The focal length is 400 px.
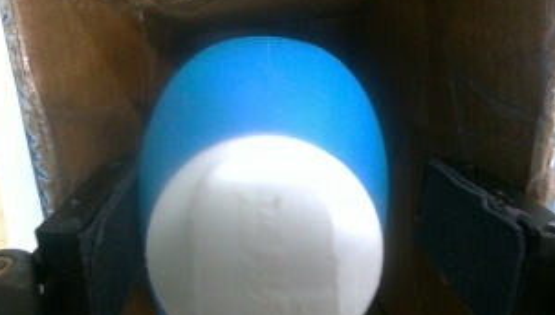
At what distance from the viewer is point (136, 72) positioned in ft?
0.412

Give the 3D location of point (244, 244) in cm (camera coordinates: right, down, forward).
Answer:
(-0.5, 1.4, 6.4)

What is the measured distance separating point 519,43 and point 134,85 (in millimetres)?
102

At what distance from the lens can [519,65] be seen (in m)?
0.085

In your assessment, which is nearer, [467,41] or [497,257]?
[497,257]

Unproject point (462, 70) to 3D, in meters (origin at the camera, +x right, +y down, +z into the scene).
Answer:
(0.047, -0.022, 0.105)

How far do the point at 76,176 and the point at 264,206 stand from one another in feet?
0.123

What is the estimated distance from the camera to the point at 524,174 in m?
0.075

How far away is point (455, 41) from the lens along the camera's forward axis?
0.107 meters

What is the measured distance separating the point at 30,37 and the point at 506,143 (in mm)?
94

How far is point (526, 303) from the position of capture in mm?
69

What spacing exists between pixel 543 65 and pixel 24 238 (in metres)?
0.279

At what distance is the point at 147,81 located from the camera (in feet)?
0.445

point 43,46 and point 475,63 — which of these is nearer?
point 43,46

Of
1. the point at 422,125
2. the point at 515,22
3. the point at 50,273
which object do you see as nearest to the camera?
the point at 50,273

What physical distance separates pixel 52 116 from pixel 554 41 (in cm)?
9.7

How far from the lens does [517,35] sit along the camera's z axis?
84 mm

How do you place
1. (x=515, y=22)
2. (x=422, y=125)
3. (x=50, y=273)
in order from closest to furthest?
1. (x=50, y=273)
2. (x=515, y=22)
3. (x=422, y=125)

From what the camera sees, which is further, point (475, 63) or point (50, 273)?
point (475, 63)

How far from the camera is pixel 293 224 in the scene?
2.49 inches

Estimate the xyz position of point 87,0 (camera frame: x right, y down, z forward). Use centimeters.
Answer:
(-4.9, -4.0, 9.6)

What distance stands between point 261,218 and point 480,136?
0.173ft

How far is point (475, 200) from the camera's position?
0.077 m
